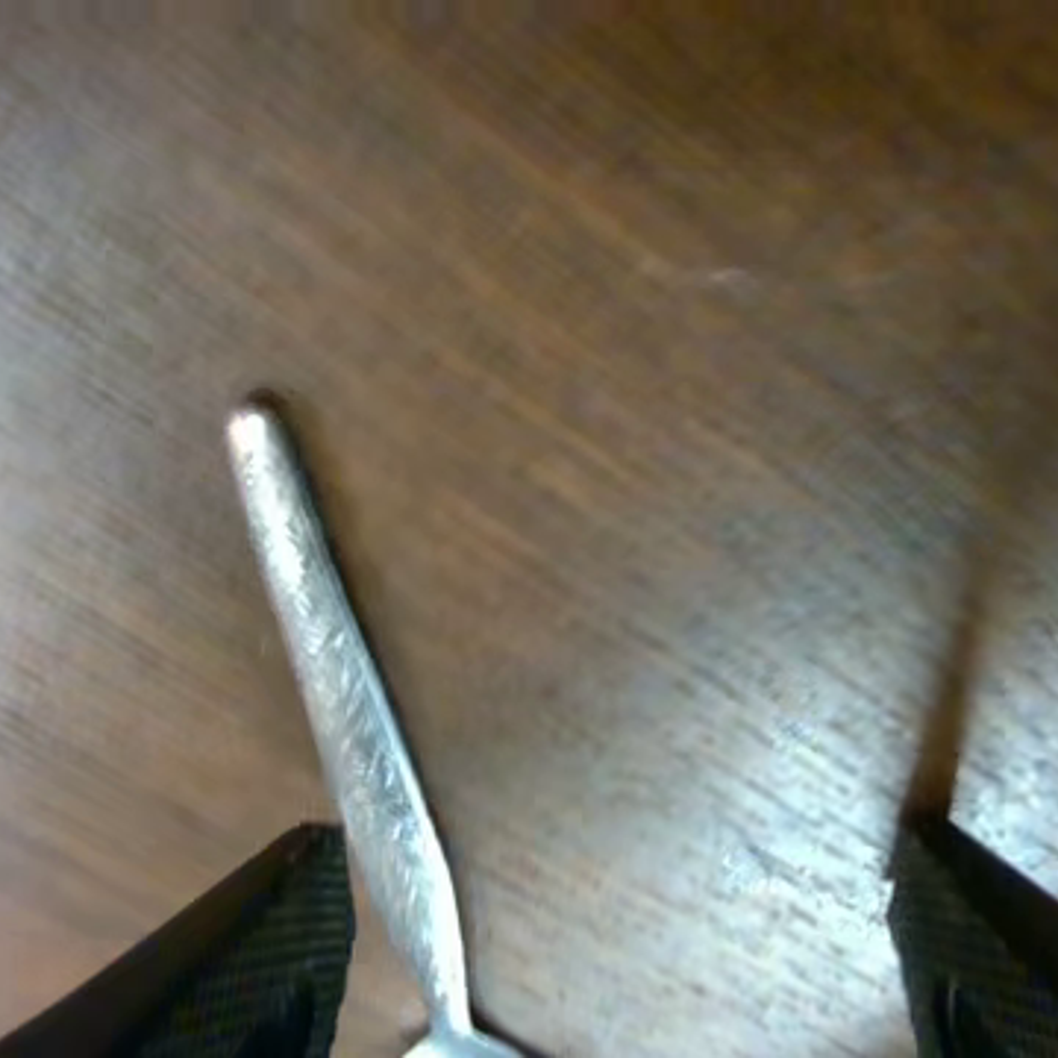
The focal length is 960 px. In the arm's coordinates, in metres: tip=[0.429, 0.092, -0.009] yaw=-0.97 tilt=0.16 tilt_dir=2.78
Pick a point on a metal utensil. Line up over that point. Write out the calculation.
Metal utensil: pixel (398, 850)
Going straight down, the gripper lands at: (628, 836)
Gap right in the image ≈ -0.025 m
Gap up in the image ≈ -0.007 m
Image right, in the arm's axes = (cos(yaw), sin(yaw)) = (cos(-0.97), sin(-0.97)) = (0.565, -0.825)
Image up, in the arm's axes = (-sin(yaw), cos(yaw)) = (0.825, 0.565)
Move = gap right × image right + gap up × image up = -0.025 × (0.565, -0.825) + (-0.007) × (0.825, 0.565) = (-0.020, 0.017) m
New position = tip + move = (0.429, 0.092) + (-0.020, 0.017) = (0.409, 0.109) m
Distance to move = √((-0.020)² + 0.017²) = 0.026 m
Already lined up (within 0.02 m)? 0.026 ≥ 0.02, so no
